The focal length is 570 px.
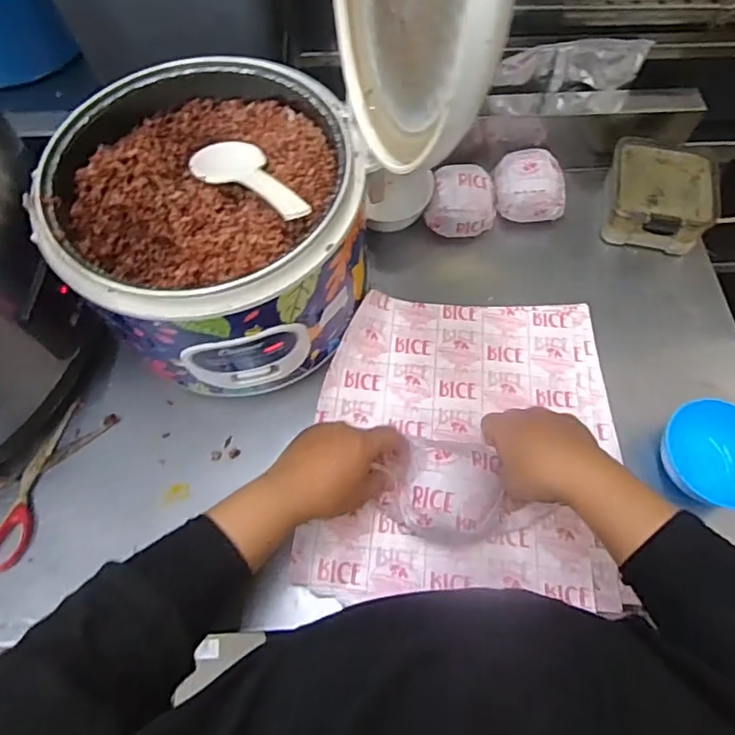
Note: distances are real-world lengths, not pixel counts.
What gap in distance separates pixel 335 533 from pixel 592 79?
538mm

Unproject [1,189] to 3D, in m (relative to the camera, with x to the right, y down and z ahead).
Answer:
(-0.272, -0.134, 0.419)

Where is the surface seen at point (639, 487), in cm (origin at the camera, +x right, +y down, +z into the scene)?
(19.4, 8.3, 42.0)

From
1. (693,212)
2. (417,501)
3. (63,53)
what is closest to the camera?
(417,501)

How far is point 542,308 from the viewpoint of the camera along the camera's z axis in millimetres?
592

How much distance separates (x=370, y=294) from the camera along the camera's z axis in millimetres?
570

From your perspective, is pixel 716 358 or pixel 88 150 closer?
pixel 88 150

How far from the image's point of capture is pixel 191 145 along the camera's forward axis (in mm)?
517

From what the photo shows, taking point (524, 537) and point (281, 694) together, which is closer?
point (281, 694)

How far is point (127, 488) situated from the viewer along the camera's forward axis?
0.554 m

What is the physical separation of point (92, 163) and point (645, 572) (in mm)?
508

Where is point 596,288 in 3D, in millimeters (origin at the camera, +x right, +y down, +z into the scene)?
(243, -86, 594)

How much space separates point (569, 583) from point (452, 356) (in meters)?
0.219

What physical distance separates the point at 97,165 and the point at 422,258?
1.130ft

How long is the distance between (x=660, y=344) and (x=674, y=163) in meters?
0.197

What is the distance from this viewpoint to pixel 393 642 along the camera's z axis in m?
0.349

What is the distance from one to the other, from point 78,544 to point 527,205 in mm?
544

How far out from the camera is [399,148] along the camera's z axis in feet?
1.271

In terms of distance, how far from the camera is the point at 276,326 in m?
0.442

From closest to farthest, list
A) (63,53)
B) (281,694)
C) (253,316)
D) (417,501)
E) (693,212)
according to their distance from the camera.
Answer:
(281,694) → (253,316) → (417,501) → (693,212) → (63,53)

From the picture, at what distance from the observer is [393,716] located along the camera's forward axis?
0.966 ft

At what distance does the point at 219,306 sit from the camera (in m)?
0.403

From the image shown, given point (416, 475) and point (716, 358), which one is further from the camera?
point (716, 358)
